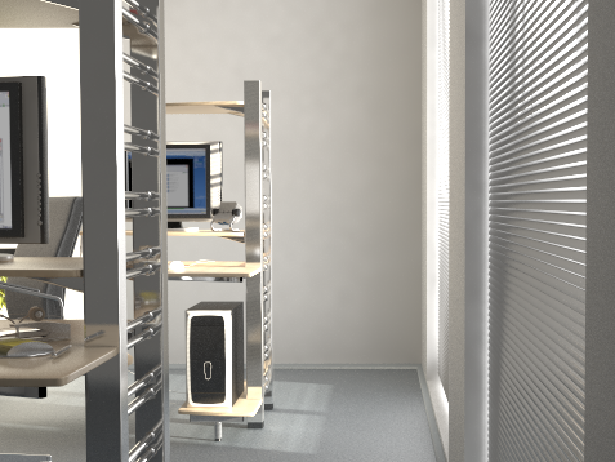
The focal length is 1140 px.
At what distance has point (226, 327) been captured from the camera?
4920mm

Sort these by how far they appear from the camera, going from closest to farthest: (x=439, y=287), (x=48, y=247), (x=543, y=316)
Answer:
(x=543, y=316) < (x=48, y=247) < (x=439, y=287)

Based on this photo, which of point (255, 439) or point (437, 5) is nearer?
point (255, 439)

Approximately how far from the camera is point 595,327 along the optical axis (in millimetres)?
1314

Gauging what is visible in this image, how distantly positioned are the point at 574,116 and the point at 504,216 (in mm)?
1084

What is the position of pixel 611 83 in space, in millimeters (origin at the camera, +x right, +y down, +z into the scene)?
(328, -159, 1224)

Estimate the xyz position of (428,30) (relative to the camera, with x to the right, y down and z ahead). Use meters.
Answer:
(0.65, -1.07, 6.14)

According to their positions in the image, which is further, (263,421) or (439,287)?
(439,287)

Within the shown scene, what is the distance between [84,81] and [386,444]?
112 inches

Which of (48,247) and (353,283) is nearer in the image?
(48,247)

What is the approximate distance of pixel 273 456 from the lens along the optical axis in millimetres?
4608

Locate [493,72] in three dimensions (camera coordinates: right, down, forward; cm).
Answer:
(55, -46, 335)

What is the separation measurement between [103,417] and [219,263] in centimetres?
309

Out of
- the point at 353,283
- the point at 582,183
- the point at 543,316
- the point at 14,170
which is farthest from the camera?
the point at 353,283

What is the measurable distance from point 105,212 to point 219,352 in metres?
2.62

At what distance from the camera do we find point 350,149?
6.98m

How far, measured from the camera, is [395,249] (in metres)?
6.98

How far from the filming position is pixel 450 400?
406cm

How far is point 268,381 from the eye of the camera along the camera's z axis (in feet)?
18.5

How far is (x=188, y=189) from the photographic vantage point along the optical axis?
17.7 ft

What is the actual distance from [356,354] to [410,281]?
0.56m

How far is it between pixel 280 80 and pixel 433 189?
4.51 ft

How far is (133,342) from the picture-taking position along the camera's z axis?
2.62 m
